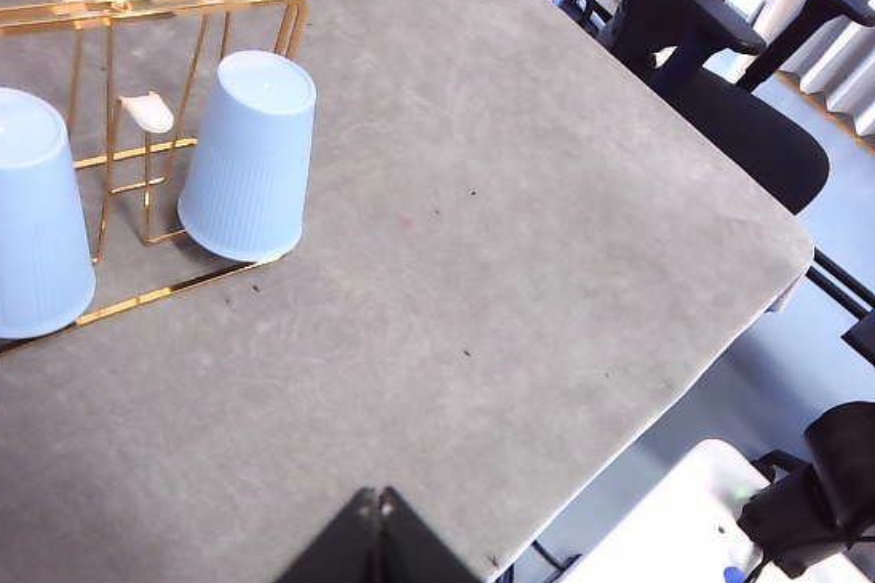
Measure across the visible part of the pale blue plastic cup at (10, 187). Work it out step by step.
True size ≈ 12.7 cm
Opposite edges: (7, 89), (15, 338)
Size in pixels = √((15 − 7)² + (338 − 89)²) = 249 px
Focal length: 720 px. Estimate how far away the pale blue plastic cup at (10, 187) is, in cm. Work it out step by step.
Depth = focal length × true size / size in pixels = 720 × 12.7 / 249 = 36.7 cm
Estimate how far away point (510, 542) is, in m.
0.466
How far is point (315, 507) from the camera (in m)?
0.438
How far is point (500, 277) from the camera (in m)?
0.608
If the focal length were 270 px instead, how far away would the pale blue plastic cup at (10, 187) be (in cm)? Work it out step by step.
Depth = focal length × true size / size in pixels = 270 × 12.7 / 249 = 13.8 cm
